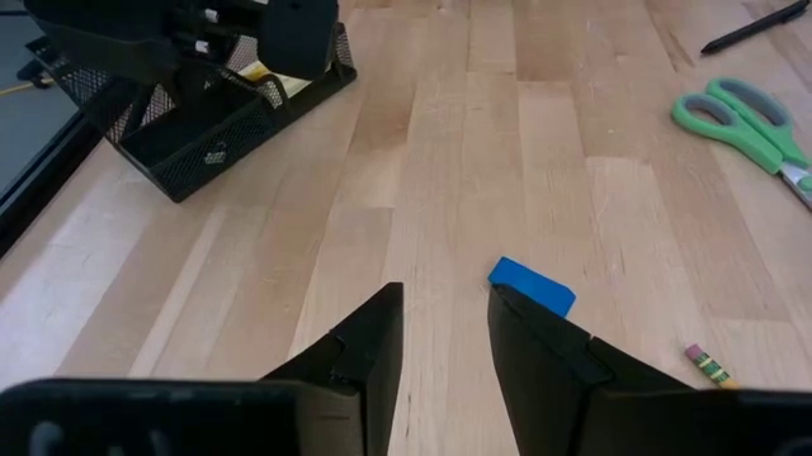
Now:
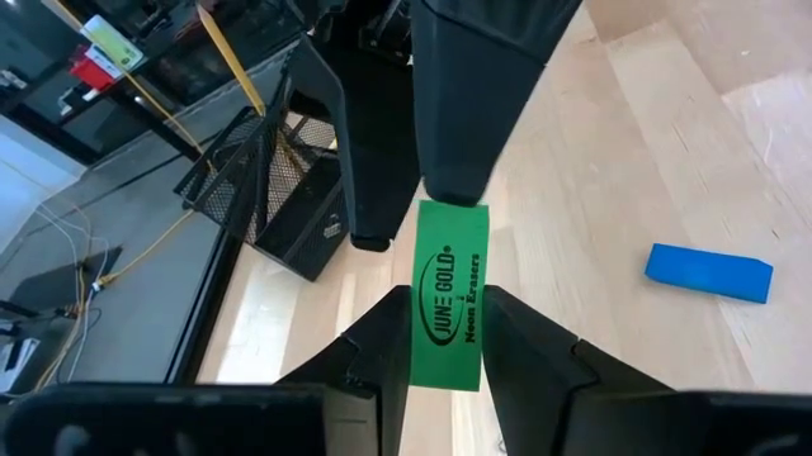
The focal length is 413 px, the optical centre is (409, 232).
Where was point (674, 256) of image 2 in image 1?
[513, 270]
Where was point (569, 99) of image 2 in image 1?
[475, 115]
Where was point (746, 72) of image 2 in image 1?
[607, 146]
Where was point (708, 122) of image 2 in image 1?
[570, 174]
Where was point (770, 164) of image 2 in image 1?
[599, 220]
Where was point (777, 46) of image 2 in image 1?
[630, 134]
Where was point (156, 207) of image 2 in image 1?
out of view
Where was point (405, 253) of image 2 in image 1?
[285, 204]
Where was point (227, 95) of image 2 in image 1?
out of view
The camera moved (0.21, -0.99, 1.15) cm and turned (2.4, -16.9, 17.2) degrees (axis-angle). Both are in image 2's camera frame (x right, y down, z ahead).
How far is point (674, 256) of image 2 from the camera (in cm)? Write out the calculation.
Same point in image 1: (513, 270)
Lens distortion: small
With the camera's turn undone = (513, 270) rotated by (-2.4, 16.9, -17.2) degrees = (667, 237)
Disparity in y = 237 − 256 = -19 px
Pixels from centre = 237 − 232 = 5 px
Depth = (focal length × move down − pixels from centre × move ahead) ÷ disparity = (413 × (-0.99) − 5 × 1.15) ÷ (-19) = (-408.87 − 5.75) ÷ (-19) = -414.62 ÷ (-19) = 21.8 cm
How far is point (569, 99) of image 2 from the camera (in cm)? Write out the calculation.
Same point in image 1: (475, 115)
Lens distortion: small
With the camera's turn undone = (475, 115) rotated by (-2.4, 16.9, -17.2) degrees = (567, 90)
Disparity in y = 90 − 99 = -9 px, too small to triangulate
Depth by eye ≈ 32.0 cm
